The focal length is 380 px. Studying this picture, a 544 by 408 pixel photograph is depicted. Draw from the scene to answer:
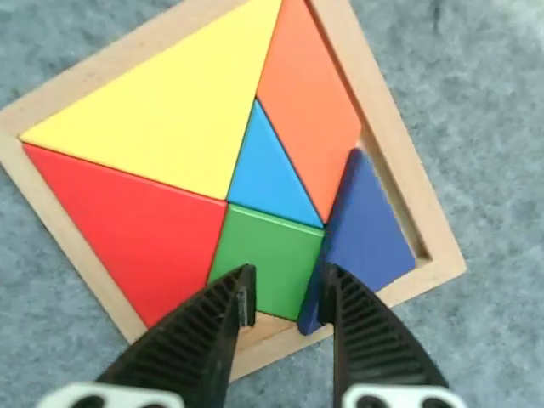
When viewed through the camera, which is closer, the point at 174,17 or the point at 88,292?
the point at 174,17

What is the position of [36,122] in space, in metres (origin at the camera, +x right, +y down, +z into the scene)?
(-0.077, -0.026, 0.120)

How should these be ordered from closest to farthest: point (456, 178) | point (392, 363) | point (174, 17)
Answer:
point (392, 363) → point (174, 17) → point (456, 178)

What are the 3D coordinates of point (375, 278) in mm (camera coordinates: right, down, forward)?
(32, 26, 133)

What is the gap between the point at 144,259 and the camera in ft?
0.428

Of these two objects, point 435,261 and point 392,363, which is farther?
point 435,261

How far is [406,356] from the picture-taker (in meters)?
0.086

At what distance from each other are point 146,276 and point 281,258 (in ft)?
0.154

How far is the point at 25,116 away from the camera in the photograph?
120 millimetres

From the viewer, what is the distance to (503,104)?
0.128m

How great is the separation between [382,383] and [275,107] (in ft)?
0.265

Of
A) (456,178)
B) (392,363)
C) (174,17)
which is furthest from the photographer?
(456,178)

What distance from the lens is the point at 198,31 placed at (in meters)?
0.112

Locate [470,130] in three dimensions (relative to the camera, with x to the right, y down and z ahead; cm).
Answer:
(6.4, -2.5, 13.0)

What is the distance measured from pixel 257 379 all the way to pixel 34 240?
0.098 metres

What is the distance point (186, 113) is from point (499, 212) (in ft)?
0.368

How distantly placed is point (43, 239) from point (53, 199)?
20 mm

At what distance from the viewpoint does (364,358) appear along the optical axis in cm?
8.5

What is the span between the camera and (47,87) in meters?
0.118

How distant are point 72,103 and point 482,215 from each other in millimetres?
141

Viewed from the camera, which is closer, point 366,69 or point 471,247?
point 366,69

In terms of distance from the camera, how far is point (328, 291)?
0.111m

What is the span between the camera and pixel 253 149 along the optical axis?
0.121 meters
